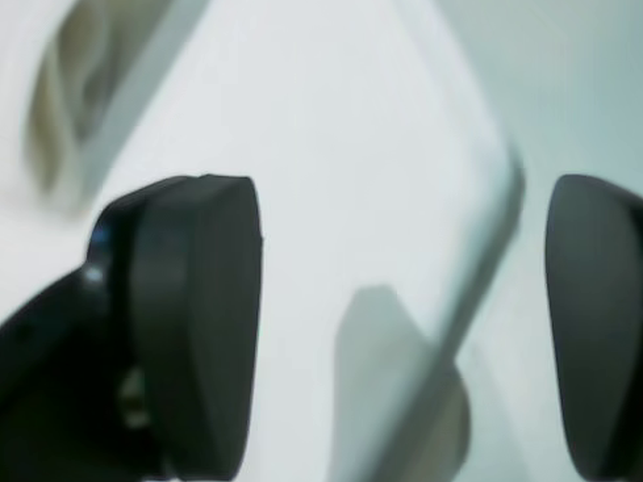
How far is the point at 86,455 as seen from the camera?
3.38 inches

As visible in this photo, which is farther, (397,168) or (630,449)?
(397,168)

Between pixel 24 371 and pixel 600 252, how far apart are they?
0.069 m

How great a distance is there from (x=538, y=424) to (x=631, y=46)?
0.091 metres

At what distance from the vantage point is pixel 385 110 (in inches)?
7.34

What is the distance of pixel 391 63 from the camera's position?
18.9 cm

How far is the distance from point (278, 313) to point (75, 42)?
0.345 feet

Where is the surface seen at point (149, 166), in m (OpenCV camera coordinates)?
(-0.047, -0.021, 0.213)

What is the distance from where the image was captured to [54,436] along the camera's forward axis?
80 millimetres

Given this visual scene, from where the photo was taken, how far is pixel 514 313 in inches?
6.42

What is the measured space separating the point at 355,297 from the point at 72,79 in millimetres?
111

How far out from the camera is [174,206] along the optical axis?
90 millimetres

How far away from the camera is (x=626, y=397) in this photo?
7.9cm

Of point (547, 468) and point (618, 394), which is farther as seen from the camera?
point (547, 468)

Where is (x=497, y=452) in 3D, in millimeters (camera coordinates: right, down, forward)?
(40, 48, 158)

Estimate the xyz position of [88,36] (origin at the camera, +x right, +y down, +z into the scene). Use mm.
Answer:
(-66, -60, 227)

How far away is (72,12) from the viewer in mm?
228

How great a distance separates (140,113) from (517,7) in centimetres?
11.0

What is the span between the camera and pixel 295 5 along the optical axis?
205 millimetres

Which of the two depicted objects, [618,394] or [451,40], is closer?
[618,394]

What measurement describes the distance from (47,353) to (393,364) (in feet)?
0.338
